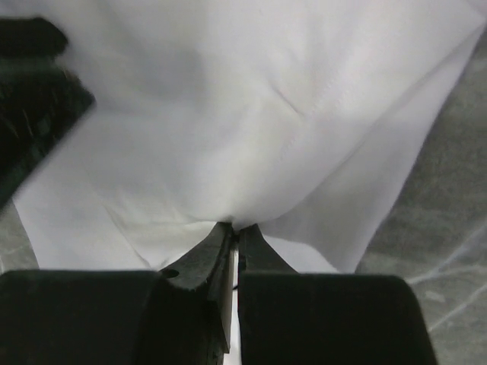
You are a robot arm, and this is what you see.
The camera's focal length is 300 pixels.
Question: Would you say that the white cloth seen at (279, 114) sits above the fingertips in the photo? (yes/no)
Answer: Yes

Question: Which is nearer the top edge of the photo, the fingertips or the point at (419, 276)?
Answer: The fingertips

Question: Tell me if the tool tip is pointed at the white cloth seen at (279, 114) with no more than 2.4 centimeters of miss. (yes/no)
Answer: No

